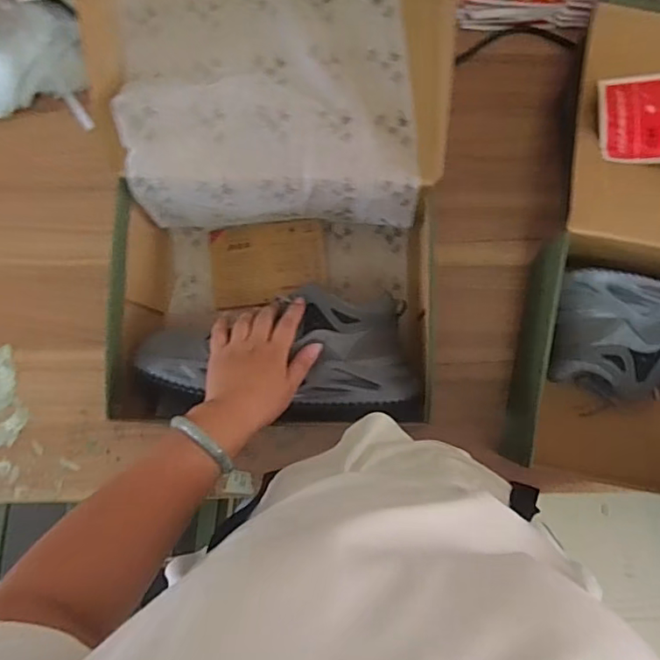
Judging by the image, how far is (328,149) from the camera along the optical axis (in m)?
0.544

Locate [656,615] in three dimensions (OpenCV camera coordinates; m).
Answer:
(0.851, 0.743, 1.258)

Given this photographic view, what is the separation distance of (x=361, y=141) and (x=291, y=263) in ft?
0.617

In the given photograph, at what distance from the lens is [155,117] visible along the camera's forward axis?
0.541 metres

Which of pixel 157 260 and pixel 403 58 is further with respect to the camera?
pixel 157 260

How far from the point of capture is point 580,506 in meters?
1.309

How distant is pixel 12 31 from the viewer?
689 mm

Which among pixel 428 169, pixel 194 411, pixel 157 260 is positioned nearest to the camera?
pixel 194 411

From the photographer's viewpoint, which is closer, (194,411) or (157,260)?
(194,411)

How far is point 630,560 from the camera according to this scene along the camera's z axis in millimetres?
1278

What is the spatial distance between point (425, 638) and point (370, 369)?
353 millimetres

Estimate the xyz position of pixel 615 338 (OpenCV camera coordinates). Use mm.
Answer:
(310, 10, 542)

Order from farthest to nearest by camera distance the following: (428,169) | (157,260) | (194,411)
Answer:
(157,260) → (428,169) → (194,411)

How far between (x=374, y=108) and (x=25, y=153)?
1.561 feet

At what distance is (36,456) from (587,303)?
26.20 inches

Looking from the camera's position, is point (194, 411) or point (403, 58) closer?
point (194, 411)

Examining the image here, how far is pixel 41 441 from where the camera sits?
67.5 cm

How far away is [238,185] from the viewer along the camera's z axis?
56.2 cm

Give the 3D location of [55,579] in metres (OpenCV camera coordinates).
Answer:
(-0.178, 0.166, 0.364)

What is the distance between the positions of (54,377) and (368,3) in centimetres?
56.5

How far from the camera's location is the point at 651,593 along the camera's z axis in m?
1.259

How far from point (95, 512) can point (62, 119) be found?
0.558 meters

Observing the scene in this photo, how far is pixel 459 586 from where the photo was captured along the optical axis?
0.234 m
